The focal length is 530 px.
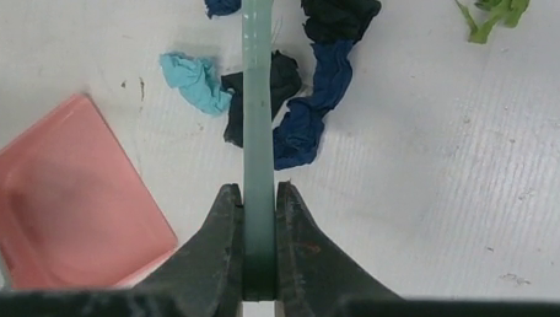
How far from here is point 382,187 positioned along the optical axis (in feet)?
1.184

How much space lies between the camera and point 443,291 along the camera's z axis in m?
0.357

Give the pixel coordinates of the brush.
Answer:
(258, 17)

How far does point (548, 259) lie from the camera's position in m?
0.339

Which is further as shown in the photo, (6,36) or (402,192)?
(6,36)

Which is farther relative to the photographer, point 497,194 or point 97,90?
point 97,90

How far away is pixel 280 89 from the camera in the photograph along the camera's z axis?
356 mm

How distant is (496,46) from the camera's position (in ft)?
1.094

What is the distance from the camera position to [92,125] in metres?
0.415

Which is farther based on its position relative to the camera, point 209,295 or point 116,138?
point 116,138

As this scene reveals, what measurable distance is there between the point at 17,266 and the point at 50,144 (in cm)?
10.9

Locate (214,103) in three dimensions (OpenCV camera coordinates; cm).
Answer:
(-4.6, -3.9, 37.2)

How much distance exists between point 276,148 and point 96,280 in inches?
7.49

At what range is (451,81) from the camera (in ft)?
1.123

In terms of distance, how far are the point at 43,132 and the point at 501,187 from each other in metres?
0.347

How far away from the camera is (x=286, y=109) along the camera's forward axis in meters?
0.366

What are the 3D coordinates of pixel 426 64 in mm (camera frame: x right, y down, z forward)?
(95, -61, 345)

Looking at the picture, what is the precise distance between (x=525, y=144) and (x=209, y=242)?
0.955 feet
